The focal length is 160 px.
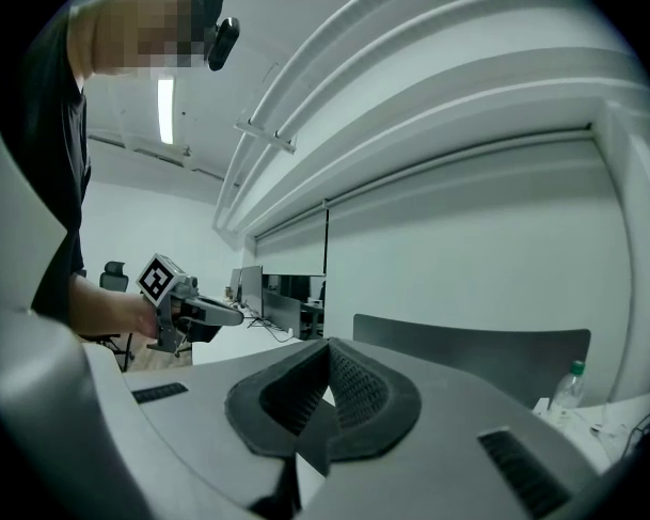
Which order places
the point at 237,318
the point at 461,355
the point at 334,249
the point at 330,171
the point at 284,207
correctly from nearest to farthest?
the point at 237,318 → the point at 461,355 → the point at 330,171 → the point at 334,249 → the point at 284,207

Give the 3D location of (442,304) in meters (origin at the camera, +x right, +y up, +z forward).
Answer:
(0.533, -0.205, 0.619)

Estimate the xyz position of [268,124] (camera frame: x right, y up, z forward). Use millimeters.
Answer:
(-834, 1969, 1866)

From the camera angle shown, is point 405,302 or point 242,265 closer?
point 405,302

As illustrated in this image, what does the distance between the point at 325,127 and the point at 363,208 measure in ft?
2.139

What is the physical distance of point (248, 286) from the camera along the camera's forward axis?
1.315 metres

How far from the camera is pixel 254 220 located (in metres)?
2.266

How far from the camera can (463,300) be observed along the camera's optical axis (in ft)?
1.811

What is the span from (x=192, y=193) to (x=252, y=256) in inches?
74.87

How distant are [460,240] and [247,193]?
1.907 metres

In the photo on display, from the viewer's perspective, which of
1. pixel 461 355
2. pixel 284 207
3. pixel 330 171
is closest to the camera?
pixel 461 355

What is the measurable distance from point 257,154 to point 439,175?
292.2cm

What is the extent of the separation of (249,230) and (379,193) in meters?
2.032

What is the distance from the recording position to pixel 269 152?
1034 mm

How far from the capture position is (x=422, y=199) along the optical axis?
739mm

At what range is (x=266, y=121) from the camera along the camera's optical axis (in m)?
0.763

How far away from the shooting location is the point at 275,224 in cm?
198.5

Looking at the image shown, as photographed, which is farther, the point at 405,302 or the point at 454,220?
the point at 405,302

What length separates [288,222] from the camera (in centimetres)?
176.8

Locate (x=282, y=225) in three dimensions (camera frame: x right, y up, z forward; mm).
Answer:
(-514, 411, 1882)

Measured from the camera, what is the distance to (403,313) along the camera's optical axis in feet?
2.470

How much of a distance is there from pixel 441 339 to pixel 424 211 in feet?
2.007

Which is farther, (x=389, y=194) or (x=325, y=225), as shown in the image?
(x=325, y=225)
